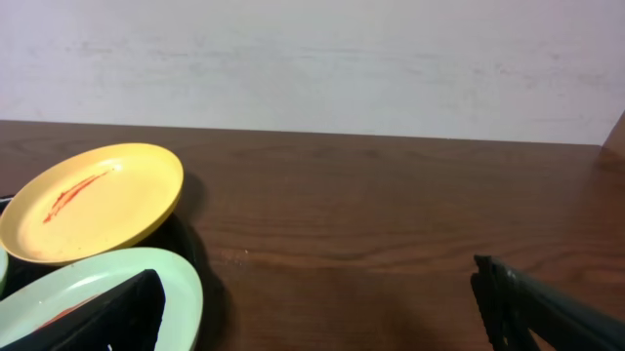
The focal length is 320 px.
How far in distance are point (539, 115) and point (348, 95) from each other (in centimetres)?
34.5

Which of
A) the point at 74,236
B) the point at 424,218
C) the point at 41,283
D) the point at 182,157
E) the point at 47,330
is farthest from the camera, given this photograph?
the point at 182,157

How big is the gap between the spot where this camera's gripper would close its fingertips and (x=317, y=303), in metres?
0.209

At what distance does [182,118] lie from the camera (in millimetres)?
594

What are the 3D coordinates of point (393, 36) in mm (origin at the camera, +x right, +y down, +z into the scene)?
(133, -220, 503)

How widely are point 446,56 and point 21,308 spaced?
60.4 centimetres

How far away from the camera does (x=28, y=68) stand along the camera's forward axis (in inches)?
21.78

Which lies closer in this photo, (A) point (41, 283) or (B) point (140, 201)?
(A) point (41, 283)

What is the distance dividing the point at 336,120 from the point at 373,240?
0.286 metres

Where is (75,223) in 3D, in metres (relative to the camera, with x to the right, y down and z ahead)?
(-0.252, 0.053, 0.337)

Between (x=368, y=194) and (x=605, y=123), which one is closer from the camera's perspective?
(x=368, y=194)

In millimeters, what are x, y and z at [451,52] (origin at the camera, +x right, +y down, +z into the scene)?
(231, -199, 511)

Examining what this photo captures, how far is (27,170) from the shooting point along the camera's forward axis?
0.461 m

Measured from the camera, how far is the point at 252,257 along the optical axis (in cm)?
33.1

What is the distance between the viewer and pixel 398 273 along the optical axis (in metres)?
0.318

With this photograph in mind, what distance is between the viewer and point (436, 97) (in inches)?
21.70

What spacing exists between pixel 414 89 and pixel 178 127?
1.443 feet

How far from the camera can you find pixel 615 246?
1.172 feet

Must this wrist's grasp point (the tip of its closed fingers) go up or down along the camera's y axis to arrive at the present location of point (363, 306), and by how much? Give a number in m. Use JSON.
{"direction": "down", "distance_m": 0.085}

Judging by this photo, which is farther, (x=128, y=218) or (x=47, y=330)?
(x=128, y=218)

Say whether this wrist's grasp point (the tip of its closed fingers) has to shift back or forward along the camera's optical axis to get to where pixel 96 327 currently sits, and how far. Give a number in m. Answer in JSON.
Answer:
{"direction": "back", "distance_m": 0.024}

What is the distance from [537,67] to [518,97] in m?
0.054

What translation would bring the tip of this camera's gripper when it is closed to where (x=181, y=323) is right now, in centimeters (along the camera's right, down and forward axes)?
(-9.8, 7.9, 14.6)

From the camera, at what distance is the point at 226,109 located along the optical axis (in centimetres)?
58.0

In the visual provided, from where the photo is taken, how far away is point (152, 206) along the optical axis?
351mm

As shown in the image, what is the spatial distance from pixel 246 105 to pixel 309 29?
0.562 ft

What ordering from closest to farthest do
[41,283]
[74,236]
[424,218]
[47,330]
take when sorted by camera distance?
[47,330] < [41,283] < [74,236] < [424,218]
